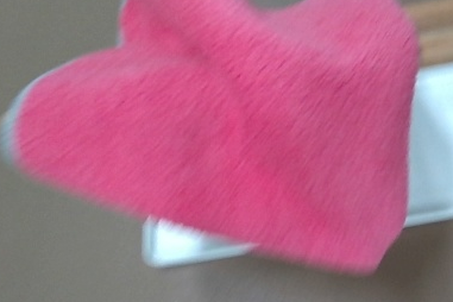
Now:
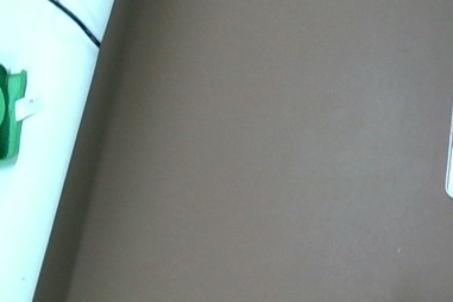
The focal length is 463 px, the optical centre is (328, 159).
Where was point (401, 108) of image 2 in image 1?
hidden
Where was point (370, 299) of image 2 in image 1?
out of view
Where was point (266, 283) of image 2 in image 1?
out of view
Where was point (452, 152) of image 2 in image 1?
hidden
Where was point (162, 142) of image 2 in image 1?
out of view
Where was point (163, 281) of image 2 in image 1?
out of view
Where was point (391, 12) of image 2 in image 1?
[69, 53]
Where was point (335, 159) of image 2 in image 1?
out of view
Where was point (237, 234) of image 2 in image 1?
out of view
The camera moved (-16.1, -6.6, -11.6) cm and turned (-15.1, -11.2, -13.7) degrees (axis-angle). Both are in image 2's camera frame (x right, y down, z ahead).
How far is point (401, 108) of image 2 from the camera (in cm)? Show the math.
Match in image 1: hidden, so can't triangulate
Estimated depth ~ 44.6 cm
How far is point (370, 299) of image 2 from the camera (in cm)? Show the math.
Match in image 1: out of view, so can't triangulate
Estimated depth ~ 42.0 cm
